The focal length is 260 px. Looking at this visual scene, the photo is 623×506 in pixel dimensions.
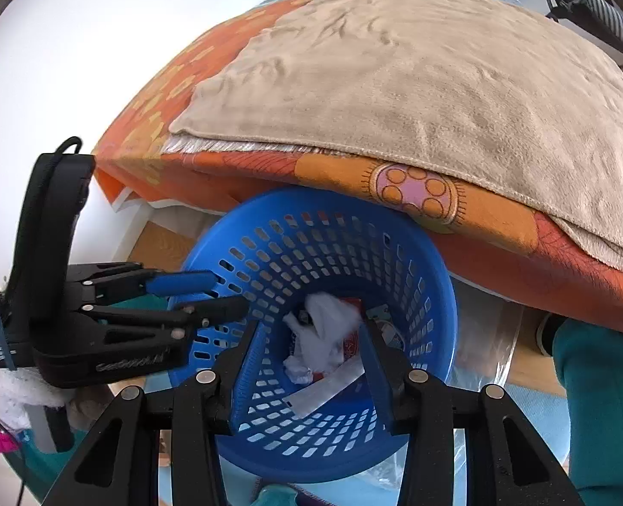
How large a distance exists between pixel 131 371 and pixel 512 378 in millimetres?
468

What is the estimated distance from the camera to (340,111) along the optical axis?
17.5cm

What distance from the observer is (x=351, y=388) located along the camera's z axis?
35.4 centimetres

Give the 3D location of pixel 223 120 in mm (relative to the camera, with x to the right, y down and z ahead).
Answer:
(-85, -130, 224)

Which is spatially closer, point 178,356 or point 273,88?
point 178,356

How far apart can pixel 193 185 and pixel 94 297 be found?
230mm

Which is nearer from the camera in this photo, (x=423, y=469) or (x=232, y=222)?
(x=423, y=469)

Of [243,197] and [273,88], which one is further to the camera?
[243,197]

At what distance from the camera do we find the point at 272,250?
30.8 centimetres

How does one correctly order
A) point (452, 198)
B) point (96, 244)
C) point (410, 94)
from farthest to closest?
point (96, 244)
point (410, 94)
point (452, 198)

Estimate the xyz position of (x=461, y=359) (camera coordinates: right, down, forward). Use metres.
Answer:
(0.232, 0.164, 0.335)

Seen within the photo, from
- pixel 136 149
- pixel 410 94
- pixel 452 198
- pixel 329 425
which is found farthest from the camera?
pixel 136 149

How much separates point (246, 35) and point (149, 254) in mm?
635

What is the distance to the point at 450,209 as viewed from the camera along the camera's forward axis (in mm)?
130

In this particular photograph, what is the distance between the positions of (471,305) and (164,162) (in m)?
0.473

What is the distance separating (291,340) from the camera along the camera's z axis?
418 millimetres

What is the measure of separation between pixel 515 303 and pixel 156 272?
47.8 centimetres

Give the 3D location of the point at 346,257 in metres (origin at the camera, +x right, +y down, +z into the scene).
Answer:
(0.044, 0.005, 0.333)

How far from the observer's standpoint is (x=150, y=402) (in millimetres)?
64

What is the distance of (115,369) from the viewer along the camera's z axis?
0.271 ft

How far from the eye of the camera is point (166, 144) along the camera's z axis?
0.262m

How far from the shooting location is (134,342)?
9.1 centimetres

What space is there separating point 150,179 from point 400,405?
0.460 meters
